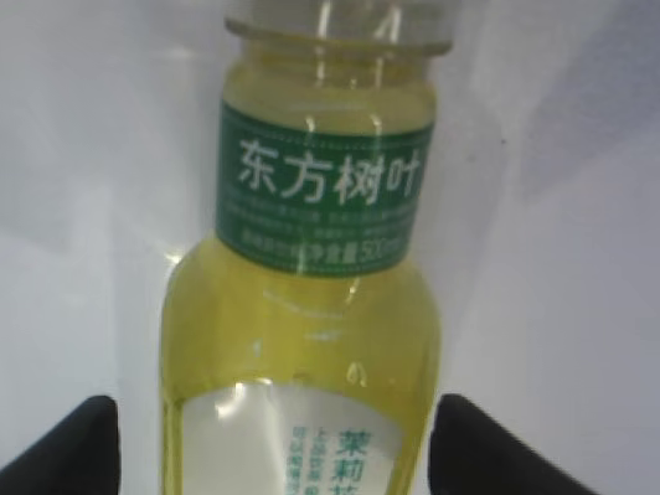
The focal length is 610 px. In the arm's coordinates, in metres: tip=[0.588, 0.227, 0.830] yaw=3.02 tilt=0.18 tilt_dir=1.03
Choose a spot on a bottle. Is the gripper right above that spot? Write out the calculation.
Bottle: pixel (300, 325)
Spot straight below the gripper: (274, 438)
Error right in the picture ≈ 0.004 m
Error up in the picture ≈ 0.024 m
Picture right, in the arm's axes = (cos(yaw), sin(yaw)) = (cos(3.02), sin(3.02)) = (-0.993, 0.121)
Picture up, in the arm's axes = (-sin(yaw), cos(yaw)) = (-0.121, -0.993)
Move = error right × picture right + error up × picture up = 0.004 × (-0.993, 0.121) + 0.024 × (-0.121, -0.993) = (-0.007, -0.023) m
Goal = tip + move = (0.588, 0.227) + (-0.007, -0.023) = (0.581, 0.204) m
Length of the move = √((-0.007)² + (-0.023)²) = 0.024 m
Lined up (within 0.02 m)? 0.024 ≥ 0.02, so no
